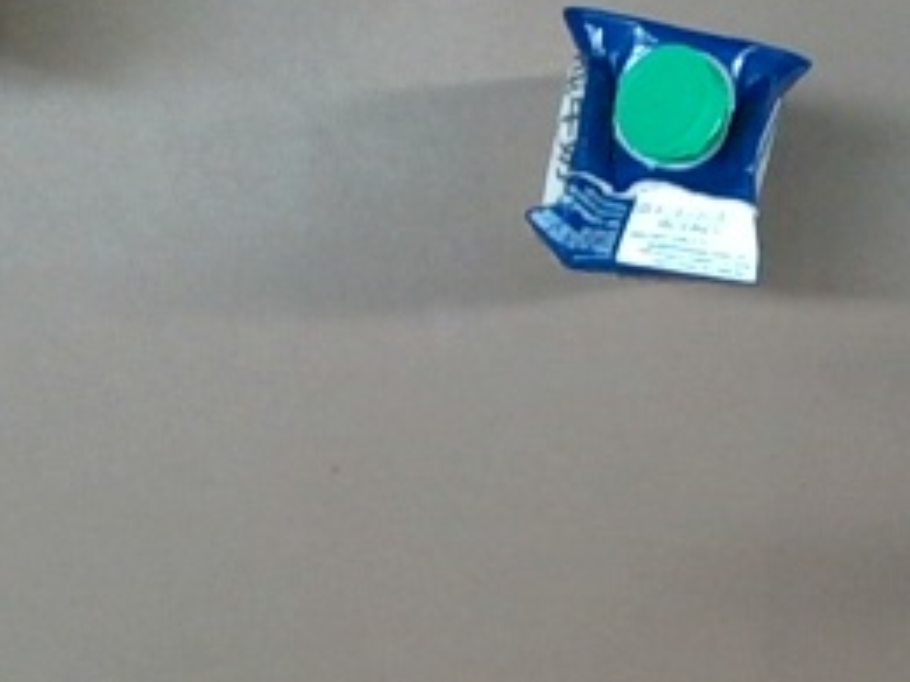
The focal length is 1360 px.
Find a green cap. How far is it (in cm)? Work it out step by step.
Location: (680, 96)
Opposite edges: (614, 106), (733, 106)
Apparent size = 733 − 614 = 119 px
Actual size ≈ 3.2 cm
Depth = focal length × actual size ÷ apparent size = 1360 × 3.2 ÷ 119 = 36.6 cm
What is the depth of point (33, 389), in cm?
59.4
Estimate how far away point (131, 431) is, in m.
0.596
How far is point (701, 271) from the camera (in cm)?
37.2
